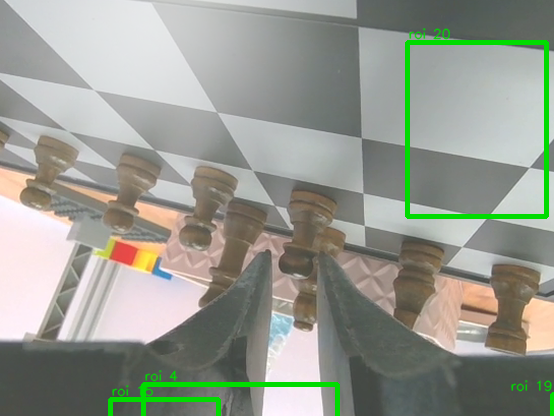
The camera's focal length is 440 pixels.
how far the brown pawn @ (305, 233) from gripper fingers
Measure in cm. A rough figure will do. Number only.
1
